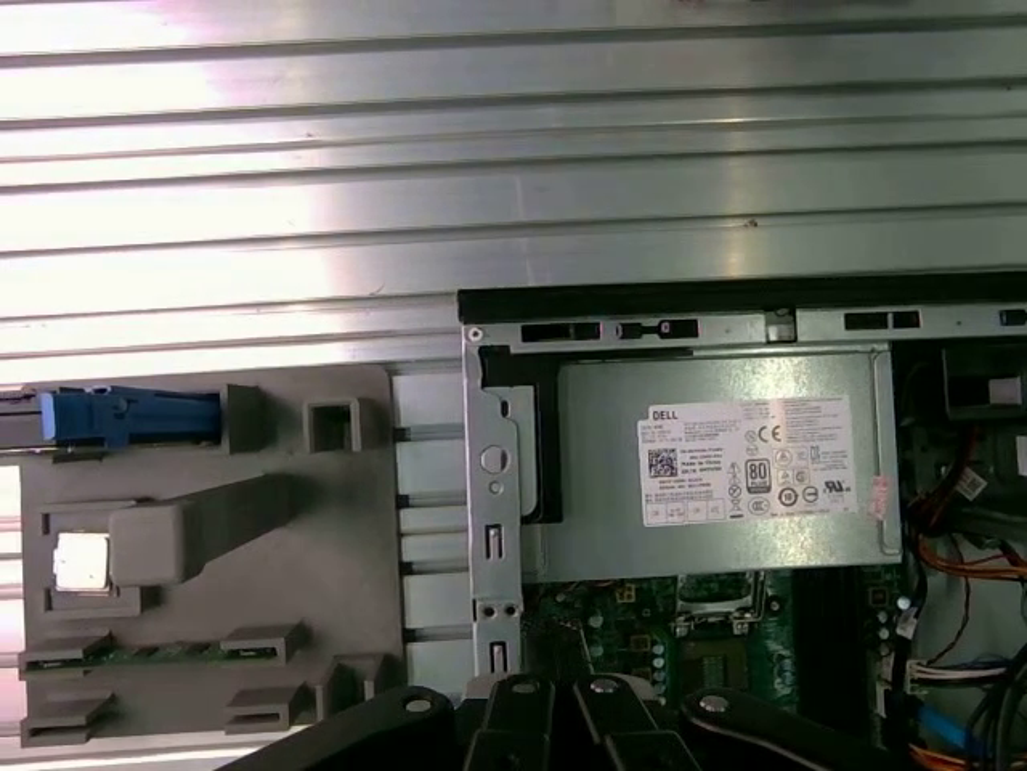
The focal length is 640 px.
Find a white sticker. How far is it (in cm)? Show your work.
Pixel: (722, 461)
Opposite edges: (641, 467), (851, 452)
Span in pixels = √((851 − 641)² + (467 − 452)²) = 211 px
Physical span ≈ 7.6 cm
Distance from the camera = focal length × physical span / span in pixels = 640 × 7.6 / 211 = 23.1 cm
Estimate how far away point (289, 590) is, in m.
0.37
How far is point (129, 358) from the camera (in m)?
0.38
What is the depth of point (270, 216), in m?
0.38
